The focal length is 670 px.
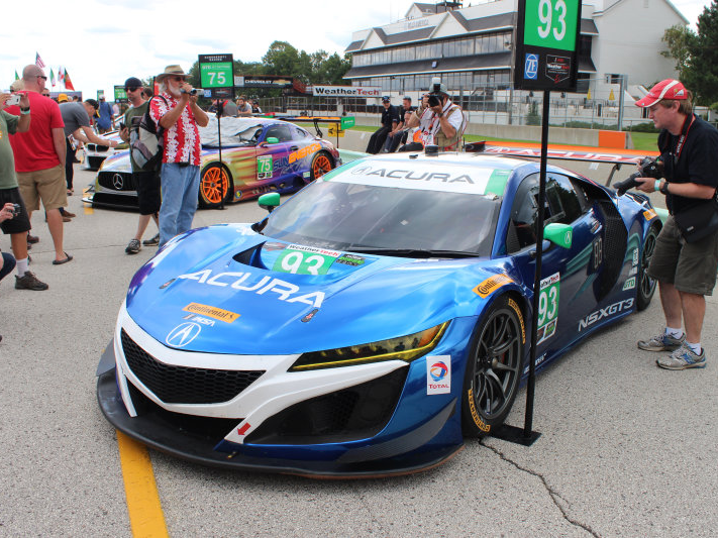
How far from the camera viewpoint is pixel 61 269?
22.0 ft

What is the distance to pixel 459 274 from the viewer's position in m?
3.21

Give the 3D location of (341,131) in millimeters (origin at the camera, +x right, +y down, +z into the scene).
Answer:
(-508, -4044, 19712)

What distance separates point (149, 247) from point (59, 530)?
5.62 m

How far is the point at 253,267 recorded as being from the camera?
3.45 meters

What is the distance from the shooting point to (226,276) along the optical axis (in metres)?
3.35

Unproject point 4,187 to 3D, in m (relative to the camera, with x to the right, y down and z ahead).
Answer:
(-3.07, -0.71, 5.71)

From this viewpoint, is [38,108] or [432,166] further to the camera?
[38,108]

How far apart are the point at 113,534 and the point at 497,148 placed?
6.08 m

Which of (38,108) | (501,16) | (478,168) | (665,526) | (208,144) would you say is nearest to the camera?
(665,526)

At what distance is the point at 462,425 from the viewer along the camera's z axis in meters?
3.02

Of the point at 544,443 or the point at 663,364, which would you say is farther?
the point at 663,364

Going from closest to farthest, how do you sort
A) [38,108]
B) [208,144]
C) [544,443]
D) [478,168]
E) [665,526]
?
[665,526]
[544,443]
[478,168]
[38,108]
[208,144]

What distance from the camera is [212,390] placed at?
2.69 metres

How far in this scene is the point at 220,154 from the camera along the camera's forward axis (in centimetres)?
1007

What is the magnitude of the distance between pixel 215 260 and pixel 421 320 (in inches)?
51.7

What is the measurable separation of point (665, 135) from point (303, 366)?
3.12 metres

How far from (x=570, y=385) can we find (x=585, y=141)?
66.7 feet

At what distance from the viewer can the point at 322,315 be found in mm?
2862

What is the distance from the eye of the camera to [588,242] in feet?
14.4

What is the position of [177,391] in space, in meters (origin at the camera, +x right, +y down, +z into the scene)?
(-0.75, 0.51, 2.75)

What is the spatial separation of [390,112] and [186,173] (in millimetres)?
10515

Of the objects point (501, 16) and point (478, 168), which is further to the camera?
point (501, 16)
